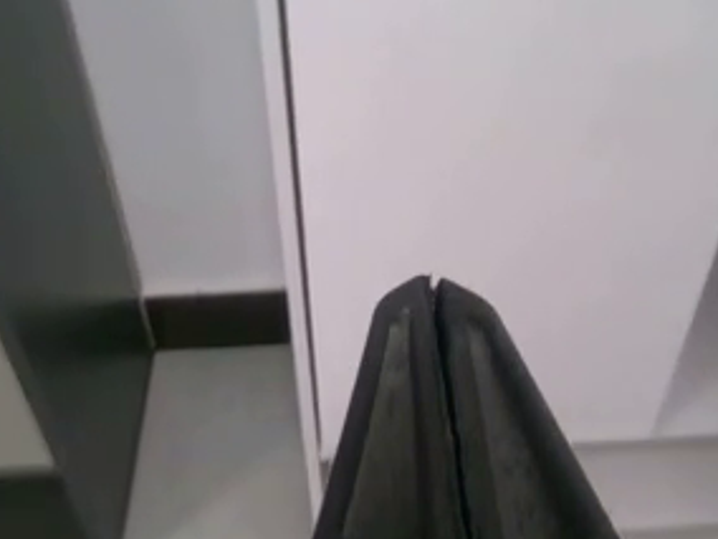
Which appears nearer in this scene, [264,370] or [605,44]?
[605,44]

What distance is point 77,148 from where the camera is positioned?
0.729 m

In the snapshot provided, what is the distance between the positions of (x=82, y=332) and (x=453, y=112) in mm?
400

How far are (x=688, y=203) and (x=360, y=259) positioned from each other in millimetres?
206

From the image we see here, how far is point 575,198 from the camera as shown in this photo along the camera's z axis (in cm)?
50.7

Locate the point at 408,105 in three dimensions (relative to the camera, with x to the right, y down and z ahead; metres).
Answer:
(0.027, -0.089, 0.464)

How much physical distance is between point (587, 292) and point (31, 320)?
0.393m

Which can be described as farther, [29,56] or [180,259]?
[180,259]

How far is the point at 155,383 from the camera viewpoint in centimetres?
91.0

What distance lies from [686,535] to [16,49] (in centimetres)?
71.0

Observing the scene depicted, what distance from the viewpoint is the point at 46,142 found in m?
0.656

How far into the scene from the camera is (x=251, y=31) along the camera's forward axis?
74.4 cm

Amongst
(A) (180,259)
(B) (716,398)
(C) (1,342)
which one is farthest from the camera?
(A) (180,259)

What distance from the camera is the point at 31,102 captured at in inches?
24.62

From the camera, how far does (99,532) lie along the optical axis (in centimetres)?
71.0

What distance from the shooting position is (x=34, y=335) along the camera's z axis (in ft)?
1.950

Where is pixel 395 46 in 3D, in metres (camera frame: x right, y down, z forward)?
(0.019, -0.115, 0.443)

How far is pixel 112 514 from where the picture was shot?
739 mm

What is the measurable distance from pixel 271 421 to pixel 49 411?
11.19 inches

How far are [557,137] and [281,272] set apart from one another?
0.473 metres

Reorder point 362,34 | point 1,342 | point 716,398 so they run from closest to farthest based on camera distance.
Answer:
point 362,34, point 1,342, point 716,398

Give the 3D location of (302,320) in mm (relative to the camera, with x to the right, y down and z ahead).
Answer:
(-39, 36, 561)

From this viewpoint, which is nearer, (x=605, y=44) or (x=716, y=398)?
(x=605, y=44)
